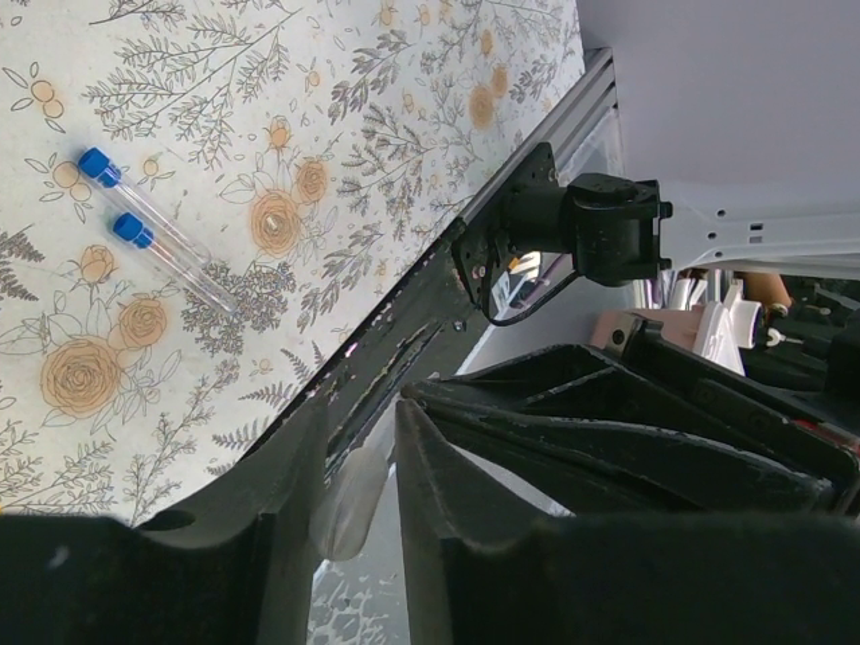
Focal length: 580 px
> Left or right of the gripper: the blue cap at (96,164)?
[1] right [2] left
[2] left
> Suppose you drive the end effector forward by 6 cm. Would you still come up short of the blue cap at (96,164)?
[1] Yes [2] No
[1] Yes
